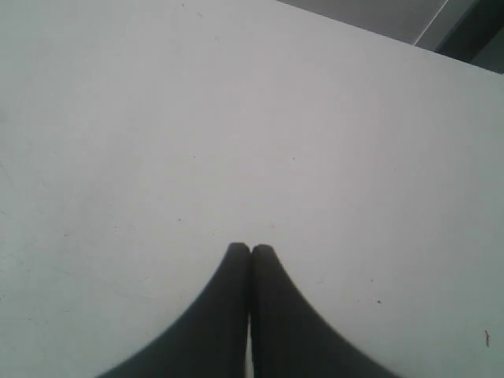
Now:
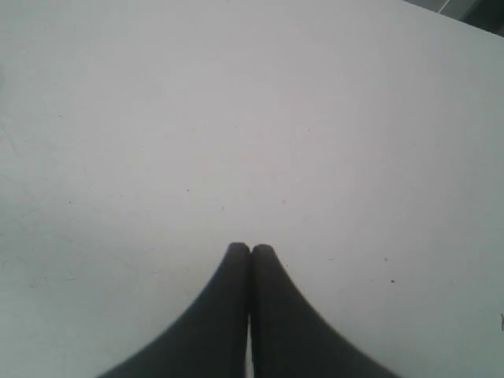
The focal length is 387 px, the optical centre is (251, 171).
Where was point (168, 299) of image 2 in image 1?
[162, 328]
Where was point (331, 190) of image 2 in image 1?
[316, 215]
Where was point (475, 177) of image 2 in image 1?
[453, 198]
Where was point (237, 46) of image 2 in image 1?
[223, 82]
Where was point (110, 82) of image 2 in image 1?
[103, 119]
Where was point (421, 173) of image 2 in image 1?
[402, 196]
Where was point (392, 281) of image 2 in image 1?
[379, 302]
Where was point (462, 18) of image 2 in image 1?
[437, 49]
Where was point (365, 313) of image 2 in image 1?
[354, 334]
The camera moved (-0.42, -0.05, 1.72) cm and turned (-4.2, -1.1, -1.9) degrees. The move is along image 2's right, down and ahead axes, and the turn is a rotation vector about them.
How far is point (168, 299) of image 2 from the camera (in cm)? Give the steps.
Match in image 1: (162, 328)
Lens distortion: small
Without the rotation = (162, 328) rotated by (4.2, 1.1, 1.9) degrees = (167, 292)
Shift in y = 292 - 299 = -7 px, too small to triangulate
Depth ~ 30.5 cm
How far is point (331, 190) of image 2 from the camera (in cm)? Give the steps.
Match in image 1: (316, 215)
Lens distortion: small
Without the rotation = (316, 215) rotated by (4.2, 1.1, 1.9) degrees = (322, 189)
Shift in x = 322 - 331 = -9 px, too small to triangulate
Depth ~ 36.7 cm
